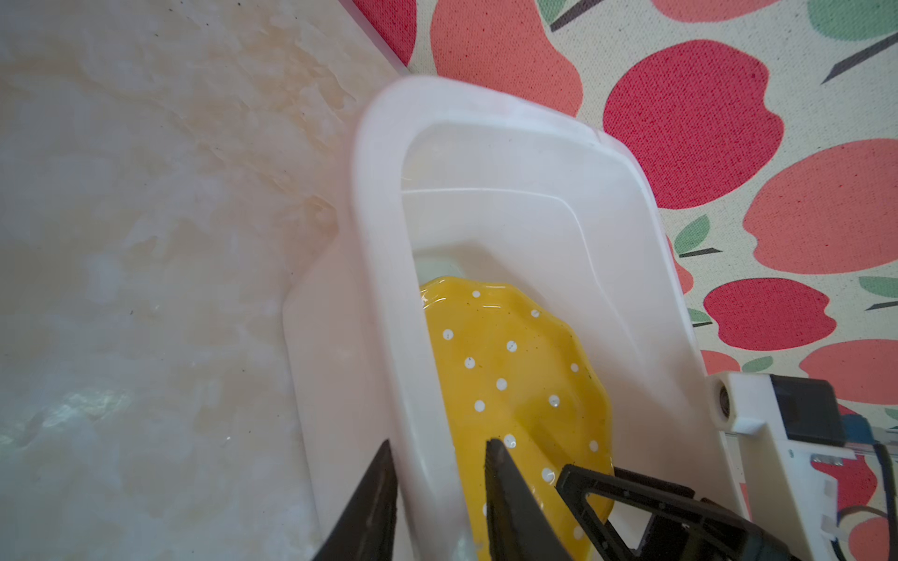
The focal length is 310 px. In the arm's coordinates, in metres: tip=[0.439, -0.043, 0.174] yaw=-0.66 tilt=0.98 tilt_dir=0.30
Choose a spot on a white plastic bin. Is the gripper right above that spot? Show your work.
White plastic bin: pixel (544, 215)
Spot straight below the gripper: (295, 410)
Gap right in the image ≈ 0.118 m
Gap up in the image ≈ 0.122 m
Image right, in the arm's axes = (cos(yaw), sin(yaw)) = (cos(-0.66), sin(-0.66)) = (0.790, -0.613)
Image up, in the arm's axes = (-sin(yaw), cos(yaw)) = (0.613, 0.790)
Move = gap right × image right + gap up × image up = 0.118 × (0.790, -0.613) + 0.122 × (0.613, 0.790) = (0.168, 0.024) m
Goal = tip + move = (0.439, -0.043) + (0.168, 0.024) = (0.607, -0.019) m
Length of the move = √(0.168² + 0.024²) = 0.170 m
Lined up (within 0.02 m)? 0.170 ≥ 0.02, so no
